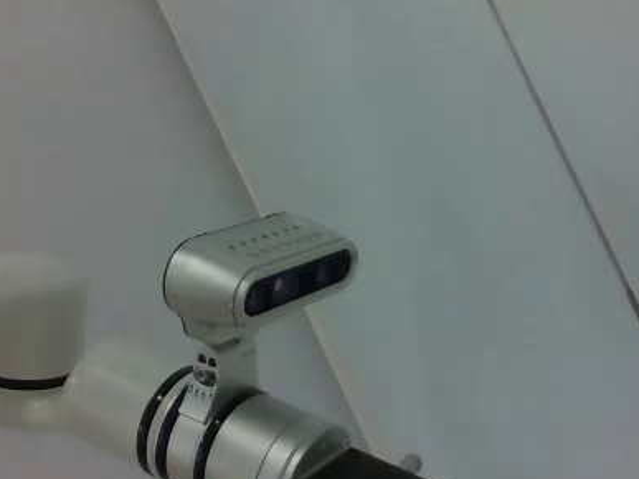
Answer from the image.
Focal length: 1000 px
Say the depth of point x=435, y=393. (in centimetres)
89.5 cm
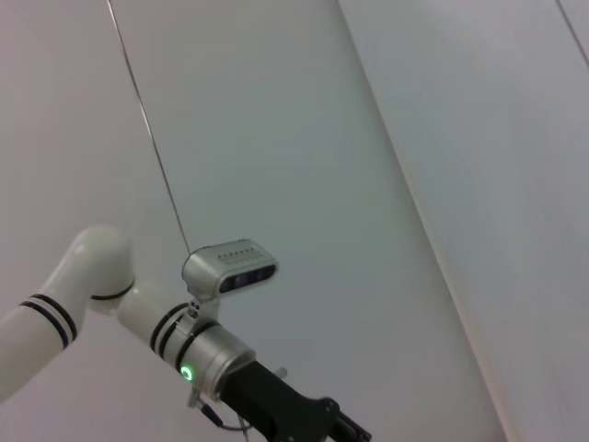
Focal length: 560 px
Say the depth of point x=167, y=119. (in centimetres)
91.1 cm
